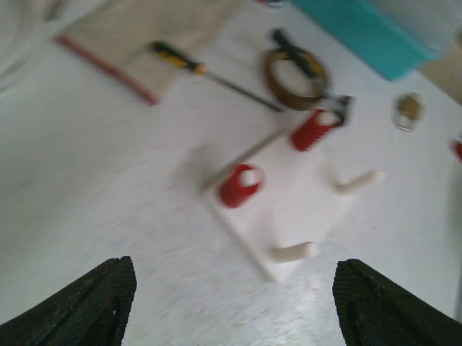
Question: From the fingertips, how far forward (along the gripper axis) is the white base plate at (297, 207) in centimeters? Digits only.
Answer: 21.6

Question: how much to move the arm left or right and up or down so it lines up with the slim screwdriver at (177, 58)
(in centimeters)
Answer: 7.1 to the left, 5.6 up

Question: What is the lateral distance, with direction, from the gripper tips to the red spring at (312, 131) in centimeters?
Answer: 8.0 to the right

Question: how far left-right is the white base plate relative to the hand
(in centimeters)
Answer: 7.1 to the right

